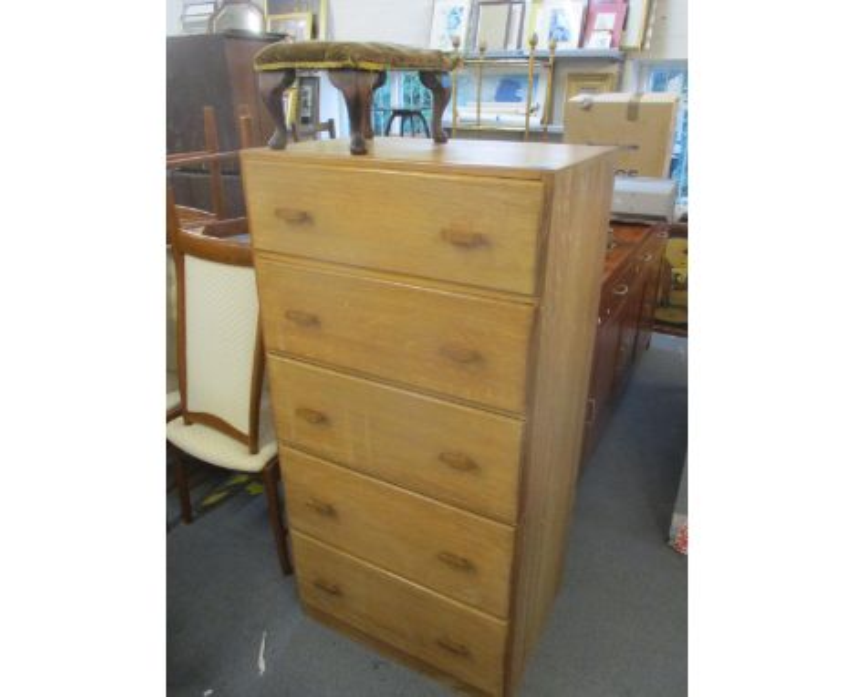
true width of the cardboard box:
0.44 m
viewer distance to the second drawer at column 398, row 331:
1.53 m
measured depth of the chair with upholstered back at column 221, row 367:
2.07 m
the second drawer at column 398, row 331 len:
0.52 m
